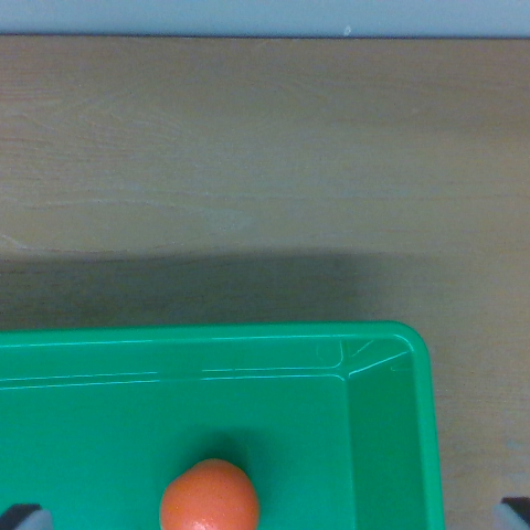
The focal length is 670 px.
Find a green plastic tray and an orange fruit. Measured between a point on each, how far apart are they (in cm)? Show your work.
Green plastic tray: pixel (76, 422), depth ≈ 53.6 cm
Orange fruit: pixel (213, 496), depth ≈ 46.2 cm
Difference across the image ≈ 12.0 cm
Depth difference = 53.6 − 46.2 = 7.4 cm
Total distance = √(difference across the image² + depth difference²) = √(12.0² + 7.4²) = 14.1 cm
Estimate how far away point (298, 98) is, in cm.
60.0
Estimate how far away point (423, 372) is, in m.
0.438
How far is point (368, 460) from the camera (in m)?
0.518
